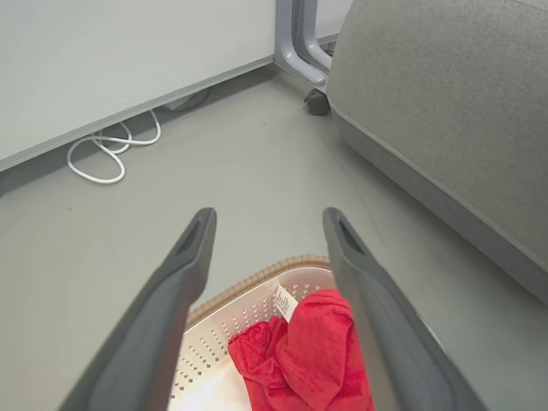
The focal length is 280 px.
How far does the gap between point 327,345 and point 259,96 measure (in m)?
0.614

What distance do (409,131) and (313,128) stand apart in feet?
0.934

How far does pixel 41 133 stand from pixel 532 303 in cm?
85.8

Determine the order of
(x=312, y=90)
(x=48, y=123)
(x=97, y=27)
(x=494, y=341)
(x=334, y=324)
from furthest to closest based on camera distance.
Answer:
(x=312, y=90)
(x=48, y=123)
(x=97, y=27)
(x=494, y=341)
(x=334, y=324)

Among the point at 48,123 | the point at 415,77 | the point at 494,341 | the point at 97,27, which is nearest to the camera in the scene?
the point at 415,77

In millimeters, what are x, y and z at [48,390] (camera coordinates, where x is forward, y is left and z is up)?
(350, 289, -238)

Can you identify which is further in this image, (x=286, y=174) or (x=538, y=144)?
(x=286, y=174)

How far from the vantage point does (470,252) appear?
1.525ft

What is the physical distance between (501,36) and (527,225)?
0.211 meters

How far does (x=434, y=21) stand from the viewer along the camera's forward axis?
302 mm

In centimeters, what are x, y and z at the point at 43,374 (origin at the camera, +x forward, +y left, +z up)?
(36.0, 30.3, -22.2)

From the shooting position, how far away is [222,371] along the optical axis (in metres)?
0.354

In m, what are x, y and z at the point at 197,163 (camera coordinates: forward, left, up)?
(0.574, 0.155, 0.086)

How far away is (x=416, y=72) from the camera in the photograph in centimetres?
33.8

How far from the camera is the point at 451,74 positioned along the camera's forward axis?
307 mm

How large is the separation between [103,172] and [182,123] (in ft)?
0.661

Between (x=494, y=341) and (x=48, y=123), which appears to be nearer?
(x=494, y=341)

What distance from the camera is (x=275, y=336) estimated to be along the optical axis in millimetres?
320

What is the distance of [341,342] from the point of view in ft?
0.851

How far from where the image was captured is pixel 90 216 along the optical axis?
49.9cm

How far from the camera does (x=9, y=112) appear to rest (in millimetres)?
430

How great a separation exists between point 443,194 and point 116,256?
0.514 m

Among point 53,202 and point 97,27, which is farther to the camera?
point 53,202
